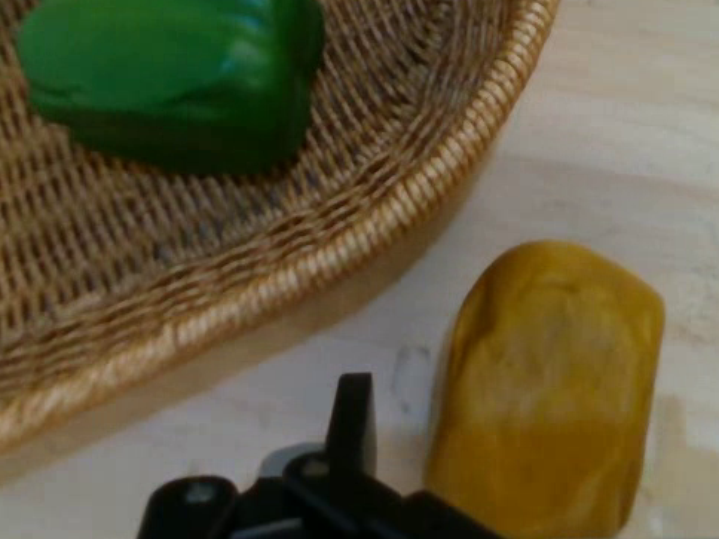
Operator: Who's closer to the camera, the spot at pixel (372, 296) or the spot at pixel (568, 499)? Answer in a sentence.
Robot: That's the spot at pixel (568, 499).
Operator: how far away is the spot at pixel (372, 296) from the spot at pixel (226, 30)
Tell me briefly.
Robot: About 3.9 inches.
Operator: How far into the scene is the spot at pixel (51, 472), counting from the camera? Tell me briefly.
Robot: 12.3 inches from the camera.
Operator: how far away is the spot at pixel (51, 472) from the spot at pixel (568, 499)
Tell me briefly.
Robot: Close to 7.1 inches.
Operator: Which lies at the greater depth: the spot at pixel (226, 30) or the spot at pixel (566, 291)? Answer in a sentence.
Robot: The spot at pixel (226, 30) is more distant.
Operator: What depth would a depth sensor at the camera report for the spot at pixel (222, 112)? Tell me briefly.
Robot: 10.7 inches.
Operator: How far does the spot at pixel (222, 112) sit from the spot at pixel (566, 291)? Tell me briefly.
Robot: roughly 4.6 inches
